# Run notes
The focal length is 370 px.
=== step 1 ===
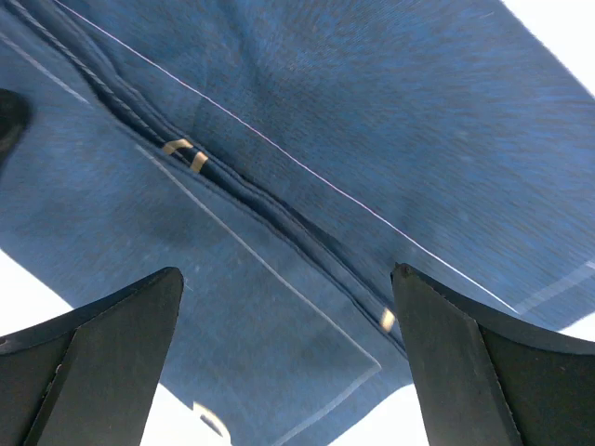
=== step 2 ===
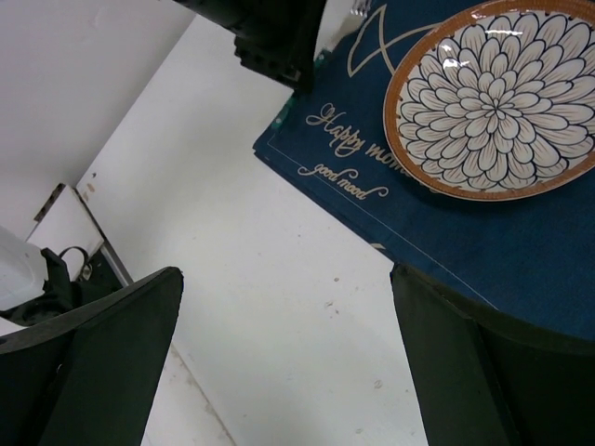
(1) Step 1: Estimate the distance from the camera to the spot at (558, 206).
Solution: I'd say 0.149 metres.
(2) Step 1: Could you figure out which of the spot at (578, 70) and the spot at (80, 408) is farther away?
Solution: The spot at (578, 70), it's more distant.
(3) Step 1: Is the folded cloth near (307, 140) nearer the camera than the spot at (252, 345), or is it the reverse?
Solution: The folded cloth near (307, 140) is the nearer one.
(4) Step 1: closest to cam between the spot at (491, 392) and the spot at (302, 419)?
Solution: The spot at (491, 392) is nearer the lens.
